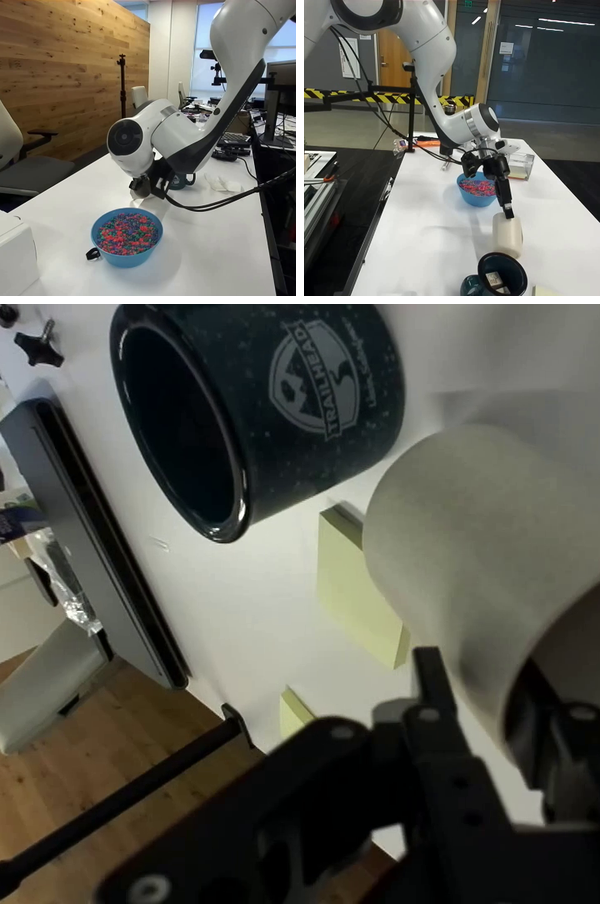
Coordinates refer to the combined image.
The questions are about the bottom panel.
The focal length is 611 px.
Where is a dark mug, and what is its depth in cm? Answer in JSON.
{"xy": [268, 411], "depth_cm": 23.4}
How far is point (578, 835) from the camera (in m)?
0.095
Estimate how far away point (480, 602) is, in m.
0.156
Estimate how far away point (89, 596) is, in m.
0.992
